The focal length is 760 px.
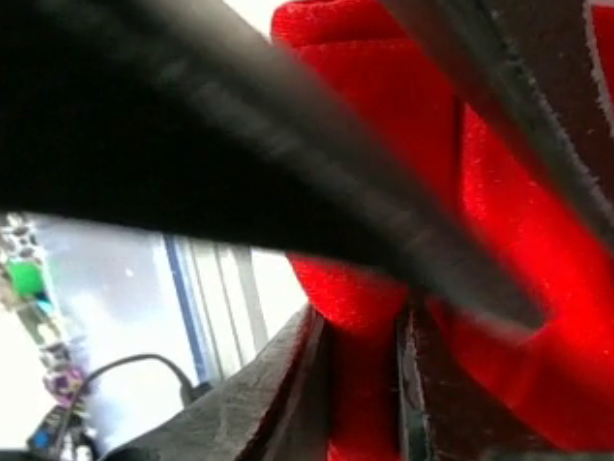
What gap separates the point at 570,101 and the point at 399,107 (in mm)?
61

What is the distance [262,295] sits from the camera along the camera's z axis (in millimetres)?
268

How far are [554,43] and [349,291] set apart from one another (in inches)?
3.01

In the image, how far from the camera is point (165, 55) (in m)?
0.045

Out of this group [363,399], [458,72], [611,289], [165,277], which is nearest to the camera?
[458,72]

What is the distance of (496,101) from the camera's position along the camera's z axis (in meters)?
0.068

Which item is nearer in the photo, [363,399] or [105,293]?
[363,399]

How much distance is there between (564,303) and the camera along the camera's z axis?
12.4cm

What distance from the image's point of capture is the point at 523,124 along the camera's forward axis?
6.8 cm

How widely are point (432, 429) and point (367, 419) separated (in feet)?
0.185

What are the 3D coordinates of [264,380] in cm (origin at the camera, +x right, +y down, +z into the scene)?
(-0.5, 2.0, 10.3)

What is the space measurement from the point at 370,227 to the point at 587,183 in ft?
0.091

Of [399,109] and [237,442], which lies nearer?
[237,442]

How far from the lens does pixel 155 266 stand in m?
0.372

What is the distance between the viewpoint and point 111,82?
0.044 m

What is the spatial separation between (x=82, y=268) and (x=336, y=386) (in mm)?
464

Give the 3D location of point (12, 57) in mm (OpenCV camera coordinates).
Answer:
(-15, -9, 41)

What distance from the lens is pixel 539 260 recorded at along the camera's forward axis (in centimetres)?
12.6

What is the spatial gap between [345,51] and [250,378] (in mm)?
53

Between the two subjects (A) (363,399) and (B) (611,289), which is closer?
(B) (611,289)

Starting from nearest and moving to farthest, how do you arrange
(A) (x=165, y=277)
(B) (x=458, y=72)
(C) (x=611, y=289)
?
(B) (x=458, y=72)
(C) (x=611, y=289)
(A) (x=165, y=277)

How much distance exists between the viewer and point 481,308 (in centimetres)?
8.2

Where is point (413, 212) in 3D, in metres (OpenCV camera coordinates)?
(0.009, -0.002, 0.064)
